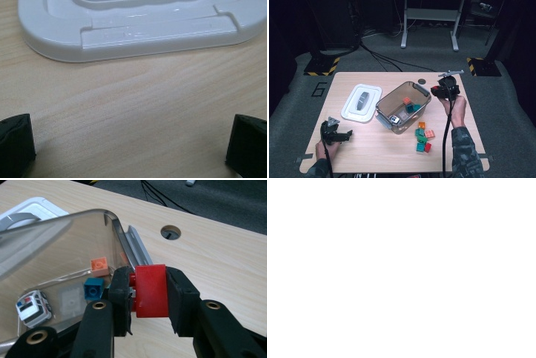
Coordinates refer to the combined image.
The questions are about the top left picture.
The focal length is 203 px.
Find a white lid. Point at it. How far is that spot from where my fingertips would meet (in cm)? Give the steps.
Where the fingertips would meet: pixel (130, 123), depth ~ 11.2 cm
White lid: pixel (138, 28), depth ~ 12.0 cm
Ahead = object depth - fingertip depth = 12.0 - 11.2 = 0.8 cm
Right of the fingertips ~ 0.6 cm
Down from the fingertips ~ -5.6 cm
Distance = sqrt(ahead**2 + right**2 + down**2) = sqrt(0.8**2 + 0.6**2 + (-5.6)**2) = 5.7 cm
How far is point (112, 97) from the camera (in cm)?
11.2
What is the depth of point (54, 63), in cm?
12.2
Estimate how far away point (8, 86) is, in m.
0.116
